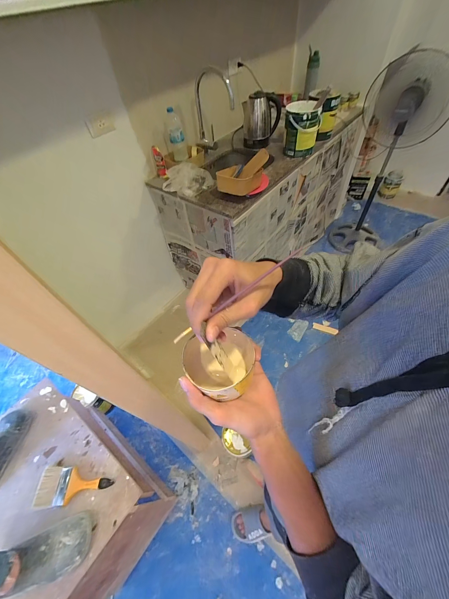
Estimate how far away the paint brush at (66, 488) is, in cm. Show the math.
Edge pixels: (36, 490), (114, 481)
True span across the view ≈ 24.5 cm
Span in pixels = sqrt((114 - 36)^2 + (490 - 481)^2) = 79 px
Focal length ≈ 240 px
Depth = focal length * true span / span in pixels = 240 * 24.5 / 79 = 74.4 cm
